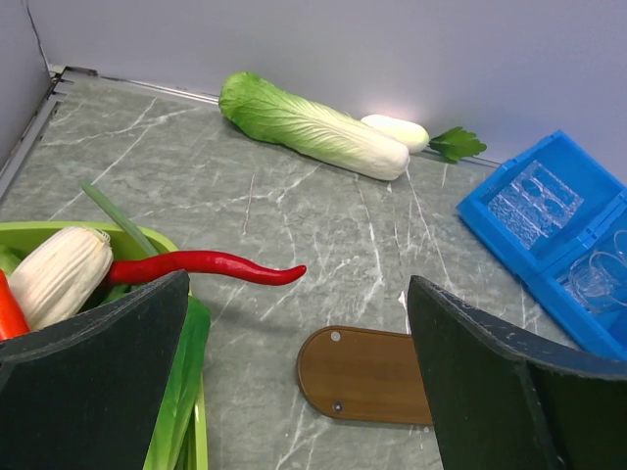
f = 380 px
**What's the distance from my viewpoint to the green curved-rim dish seen at (125,239)?**
384 millimeters

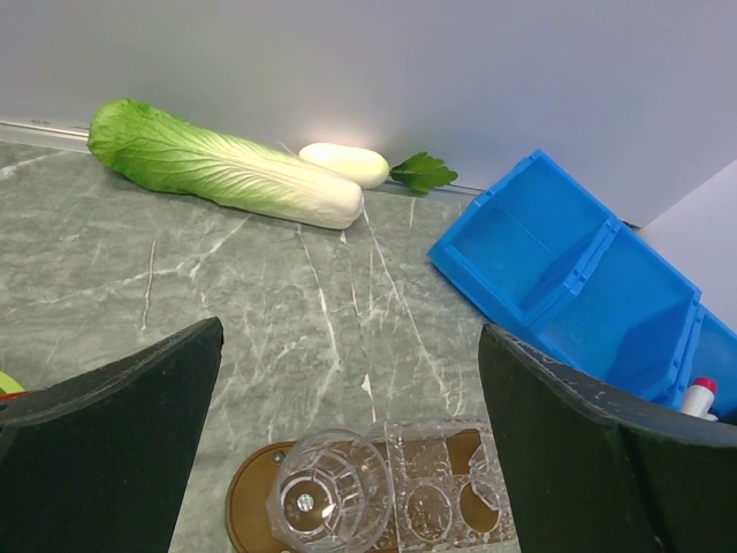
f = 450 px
**What's the distance from my viewpoint to the red-capped white tube seen at (697,398)?**
594 millimeters

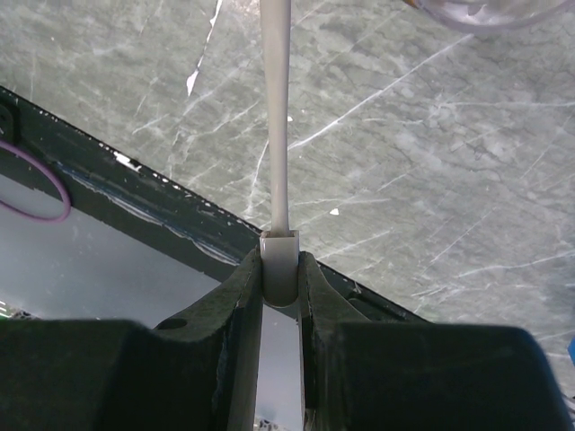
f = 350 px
**What's the distance from my viewpoint to the white toothbrush seen at (279,126)?**
119 millimeters

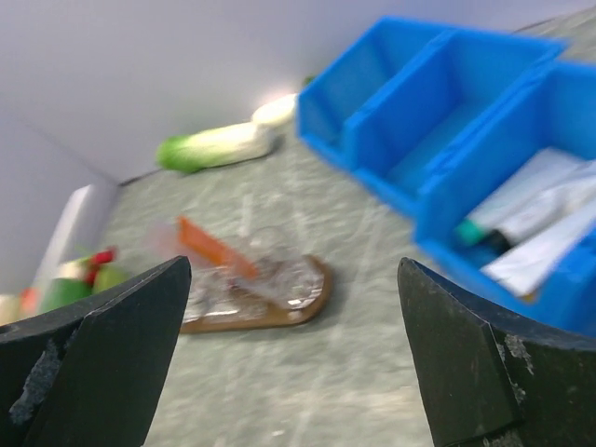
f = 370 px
**What's the distance from my viewpoint to the orange toothpaste seen at (212,246)?**
466 millimeters

